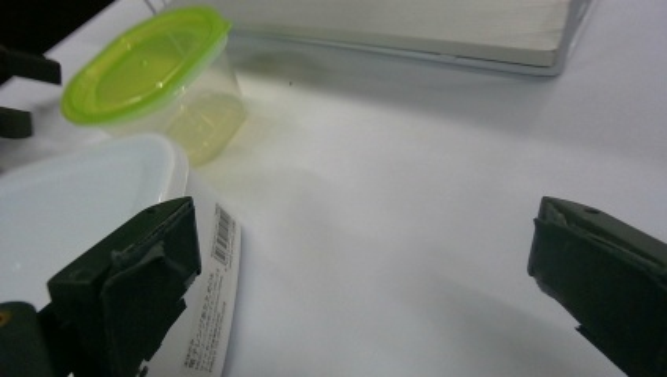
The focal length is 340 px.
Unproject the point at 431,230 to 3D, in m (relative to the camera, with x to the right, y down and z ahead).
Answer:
(0.044, 0.019, 0.151)

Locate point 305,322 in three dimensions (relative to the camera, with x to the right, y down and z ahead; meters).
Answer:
(-0.011, 0.058, 0.145)

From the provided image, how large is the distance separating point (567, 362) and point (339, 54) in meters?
0.219

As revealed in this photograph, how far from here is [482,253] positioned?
13.9 cm

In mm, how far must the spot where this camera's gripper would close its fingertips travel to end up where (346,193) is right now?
65

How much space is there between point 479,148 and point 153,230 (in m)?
0.148

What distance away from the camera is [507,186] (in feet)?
0.498

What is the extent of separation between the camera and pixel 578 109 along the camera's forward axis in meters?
0.163

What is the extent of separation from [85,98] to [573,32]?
0.868ft

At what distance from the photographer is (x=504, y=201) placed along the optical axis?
14.8 centimetres

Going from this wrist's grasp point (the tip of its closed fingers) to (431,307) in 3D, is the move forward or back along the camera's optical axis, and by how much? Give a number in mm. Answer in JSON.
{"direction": "forward", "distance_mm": 21}

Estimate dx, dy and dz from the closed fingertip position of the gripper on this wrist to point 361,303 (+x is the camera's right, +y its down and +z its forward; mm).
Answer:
(3, 42, 30)

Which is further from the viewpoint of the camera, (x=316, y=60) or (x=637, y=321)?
(x=316, y=60)

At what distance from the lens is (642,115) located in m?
0.151

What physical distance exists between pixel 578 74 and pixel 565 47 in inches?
0.60

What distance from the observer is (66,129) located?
314 millimetres

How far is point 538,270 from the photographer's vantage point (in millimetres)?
84

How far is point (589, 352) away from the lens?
11.2 centimetres

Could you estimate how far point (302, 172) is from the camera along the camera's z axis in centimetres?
19.5

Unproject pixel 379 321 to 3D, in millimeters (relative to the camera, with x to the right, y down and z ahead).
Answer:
(19, 53, 137)

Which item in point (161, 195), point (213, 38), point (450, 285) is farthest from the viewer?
point (213, 38)

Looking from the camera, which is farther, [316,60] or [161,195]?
[316,60]

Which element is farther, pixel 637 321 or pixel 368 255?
pixel 368 255

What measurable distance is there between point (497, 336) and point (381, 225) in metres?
0.064

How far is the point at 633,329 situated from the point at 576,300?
1.2cm

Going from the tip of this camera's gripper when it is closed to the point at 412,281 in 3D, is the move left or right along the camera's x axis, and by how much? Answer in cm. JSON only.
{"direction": "right", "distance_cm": 2.4}

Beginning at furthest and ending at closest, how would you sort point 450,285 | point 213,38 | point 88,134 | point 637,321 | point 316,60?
point 88,134
point 316,60
point 213,38
point 450,285
point 637,321
